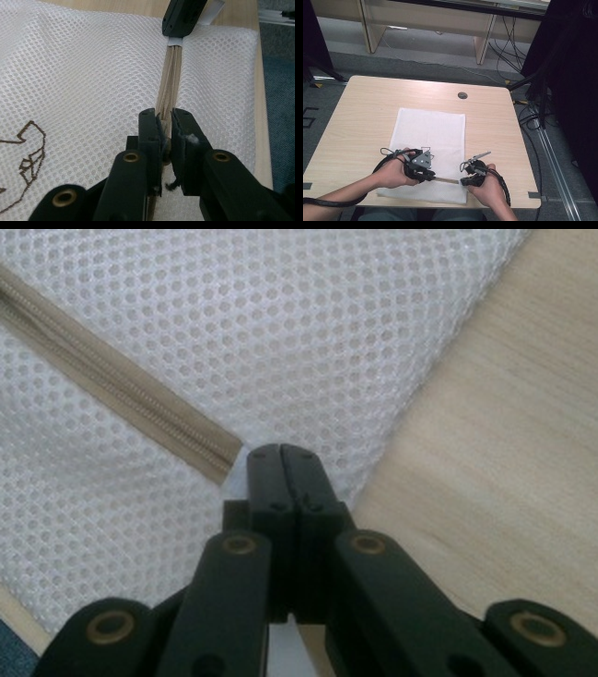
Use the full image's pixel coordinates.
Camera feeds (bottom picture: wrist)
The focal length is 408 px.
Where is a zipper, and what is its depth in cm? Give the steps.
Pixel: (81, 349)
Endpoints: (53, 364), (81, 325)
Size in the image = √((81 - 53)² + (364 - 325)²) = 48 px
Physical size ≈ 1.5 cm
Depth = focal length · physical size / size in the image = 408 · 1.5 / 48 = 12.8 cm
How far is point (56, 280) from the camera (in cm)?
12.9
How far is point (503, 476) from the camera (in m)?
0.104
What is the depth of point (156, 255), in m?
0.126
